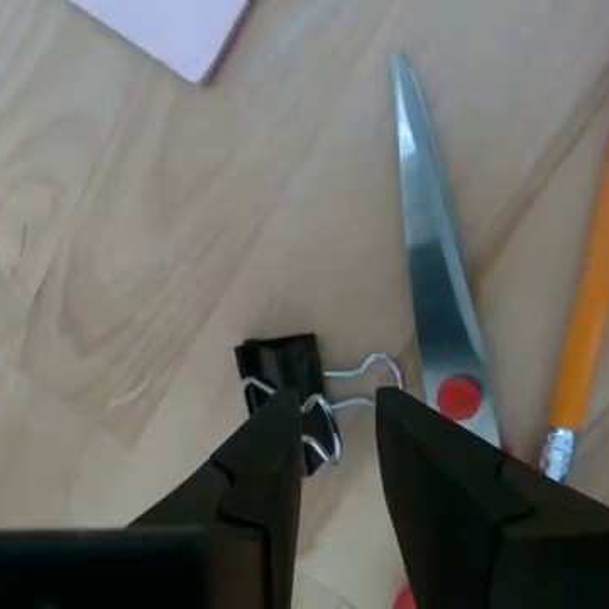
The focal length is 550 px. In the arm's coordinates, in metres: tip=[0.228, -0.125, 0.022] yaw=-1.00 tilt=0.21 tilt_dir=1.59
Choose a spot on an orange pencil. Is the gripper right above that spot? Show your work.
Orange pencil: at (608, 220)
Where the gripper would land: (344, 351)
Gap right in the image ≈ 0.058 m
Gap up in the image ≈ 0.034 m
Image right, in the arm's axes = (cos(yaw), sin(yaw)) = (cos(-1.00), sin(-1.00)) = (0.540, -0.841)
Image up, in the arm's axes = (-sin(yaw), cos(yaw)) = (0.841, 0.540)
Move = gap right × image right + gap up × image up = 0.058 × (0.540, -0.841) + 0.034 × (0.841, 0.540) = (0.060, -0.030) m
Target = tip + move = (0.228, -0.125) + (0.060, -0.030) = (0.288, -0.155) m
Length of the move = √(0.060² + (-0.030)²) = 0.067 m
Lined up (within 0.02 m)? 0.067 ≥ 0.02, so no
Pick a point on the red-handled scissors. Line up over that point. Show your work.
Red-handled scissors: at (438, 305)
Where the gripper would land: (344, 351)
Gap right in the image ≈ 0.022 m
Gap up in the image ≈ 0.014 m
Image right, in the arm's axes = (cos(yaw), sin(yaw)) = (cos(-1.00), sin(-1.00)) = (0.540, -0.841)
Image up, in the arm's axes = (-sin(yaw), cos(yaw)) = (0.841, 0.540)
Move = gap right × image right + gap up × image up = 0.022 × (0.540, -0.841) + 0.014 × (0.841, 0.540) = (0.024, -0.011) m
Target = tip + move = (0.228, -0.125) + (0.024, -0.011) = (0.252, -0.136) m
Length of the move = √(0.024² + (-0.011)²) = 0.026 m
Lined up already (within 0.02 m)? 0.026 ≥ 0.02, so no
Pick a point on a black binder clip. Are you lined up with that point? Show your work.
Black binder clip: at (281, 366)
Where the gripper would land: (344, 351)
Gap right in the image ≈ -0.017 m
Gap up in the image ≈ -0.004 m
Image right, in the arm's axes = (cos(yaw), sin(yaw)) = (cos(-1.00), sin(-1.00)) = (0.540, -0.841)
Image up, in the arm's axes = (-sin(yaw), cos(yaw)) = (0.841, 0.540)
Move = gap right × image right + gap up × image up = -0.017 × (0.540, -0.841) + (-0.004) × (0.841, 0.540) = (-0.013, 0.012) m
Target = tip + move = (0.228, -0.125) + (-0.013, 0.012) = (0.215, -0.113) m
Length of the move = √((-0.013)² + 0.012²) = 0.018 m
Lined up (within 0.02 m)? 0.018 < 0.02, so yes
